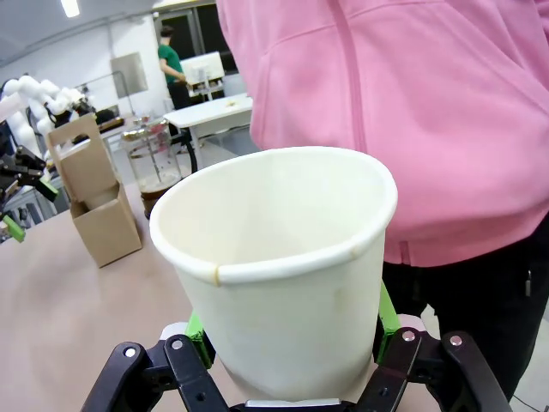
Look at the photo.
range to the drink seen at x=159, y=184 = 19.0 in
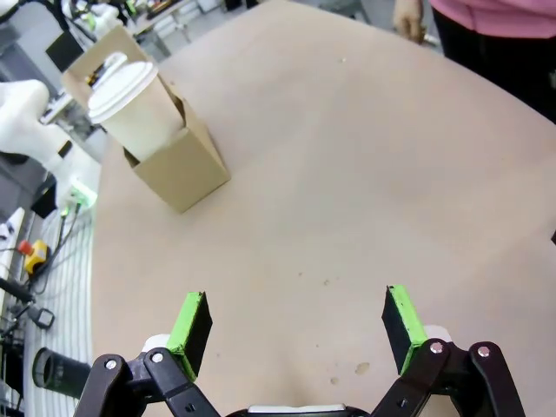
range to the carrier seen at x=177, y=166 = 13.7 in
